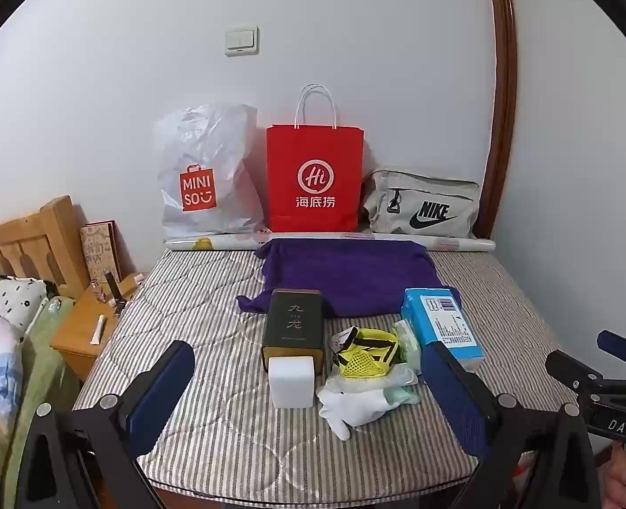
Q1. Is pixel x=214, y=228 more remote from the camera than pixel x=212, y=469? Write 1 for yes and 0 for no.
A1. 1

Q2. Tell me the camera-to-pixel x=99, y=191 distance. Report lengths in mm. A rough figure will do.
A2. 674 millimeters

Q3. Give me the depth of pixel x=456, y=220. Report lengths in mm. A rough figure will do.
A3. 663 millimeters

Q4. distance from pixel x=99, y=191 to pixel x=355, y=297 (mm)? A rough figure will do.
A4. 858 millimeters

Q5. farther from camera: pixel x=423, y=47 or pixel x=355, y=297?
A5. pixel x=423, y=47

